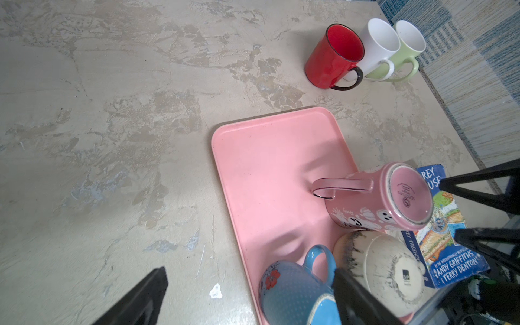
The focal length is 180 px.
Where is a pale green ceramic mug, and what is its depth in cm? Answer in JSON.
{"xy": [410, 36], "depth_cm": 42.1}
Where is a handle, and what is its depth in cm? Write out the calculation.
Position in the image: (325, 186)
Opposite edges: (311, 188), (372, 188)
Apparent size = 372 − 311 = 61 px
True size ≈ 9.0 cm
Depth = focal length × true size / apparent size = 180 × 9.0 / 61 = 26.6 cm
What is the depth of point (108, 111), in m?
0.285
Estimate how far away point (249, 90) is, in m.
0.368
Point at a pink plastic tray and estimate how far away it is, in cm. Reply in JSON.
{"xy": [275, 152], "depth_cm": 33.7}
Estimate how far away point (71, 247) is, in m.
0.226
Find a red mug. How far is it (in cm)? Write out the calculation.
Position in the image: (329, 61)
Opposite edges: (316, 46), (363, 75)
Apparent size = √((363 − 316)² + (75 − 46)²) = 55 px
True size ≈ 10.7 cm
Depth = focal length × true size / apparent size = 180 × 10.7 / 55 = 35.0 cm
